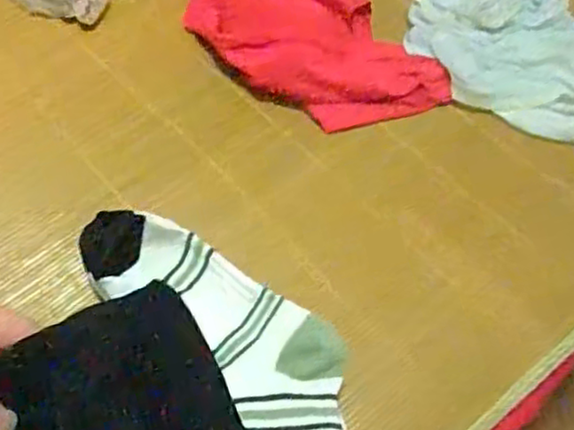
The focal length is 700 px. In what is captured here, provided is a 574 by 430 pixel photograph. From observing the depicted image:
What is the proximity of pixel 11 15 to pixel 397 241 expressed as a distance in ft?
1.288

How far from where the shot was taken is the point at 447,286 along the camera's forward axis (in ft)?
1.669

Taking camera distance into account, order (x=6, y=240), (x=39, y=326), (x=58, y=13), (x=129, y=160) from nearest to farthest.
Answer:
(x=39, y=326) < (x=6, y=240) < (x=129, y=160) < (x=58, y=13)

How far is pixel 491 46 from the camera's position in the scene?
0.615 meters

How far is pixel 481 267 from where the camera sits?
0.520 meters

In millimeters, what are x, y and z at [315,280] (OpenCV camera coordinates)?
(20, 47, 504)

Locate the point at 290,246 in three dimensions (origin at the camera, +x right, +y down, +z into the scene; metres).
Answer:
(0.002, 0.023, 0.518)

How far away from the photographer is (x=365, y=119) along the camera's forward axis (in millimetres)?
569

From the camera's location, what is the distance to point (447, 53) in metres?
0.602

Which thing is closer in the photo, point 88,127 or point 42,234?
point 42,234

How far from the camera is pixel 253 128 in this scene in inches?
22.16

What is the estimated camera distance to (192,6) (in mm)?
622

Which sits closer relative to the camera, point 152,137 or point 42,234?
point 42,234

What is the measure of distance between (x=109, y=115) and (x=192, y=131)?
0.229 ft

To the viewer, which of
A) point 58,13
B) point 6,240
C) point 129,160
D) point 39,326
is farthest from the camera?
point 58,13

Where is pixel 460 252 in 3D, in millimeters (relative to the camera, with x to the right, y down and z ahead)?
(127, 28, 526)

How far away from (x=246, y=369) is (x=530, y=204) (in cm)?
25.5

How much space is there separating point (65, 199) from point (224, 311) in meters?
0.155

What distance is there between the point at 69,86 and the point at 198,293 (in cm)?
22.6

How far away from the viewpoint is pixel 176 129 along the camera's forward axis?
1.830 ft

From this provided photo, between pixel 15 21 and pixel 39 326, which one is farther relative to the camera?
pixel 15 21

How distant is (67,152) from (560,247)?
37.7 cm

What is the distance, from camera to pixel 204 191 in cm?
53.2
